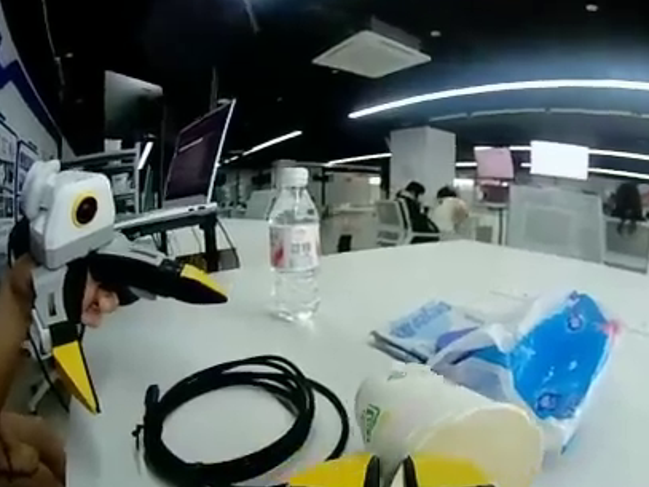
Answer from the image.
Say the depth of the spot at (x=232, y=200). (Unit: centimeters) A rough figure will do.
525 cm
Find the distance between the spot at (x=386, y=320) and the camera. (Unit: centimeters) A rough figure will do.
39 cm
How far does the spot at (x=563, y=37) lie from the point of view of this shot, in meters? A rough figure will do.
2.36 m
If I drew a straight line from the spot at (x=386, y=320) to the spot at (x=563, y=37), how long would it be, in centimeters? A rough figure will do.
376 cm
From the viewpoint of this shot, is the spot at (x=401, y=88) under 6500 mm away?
yes
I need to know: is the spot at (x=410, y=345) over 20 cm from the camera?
yes
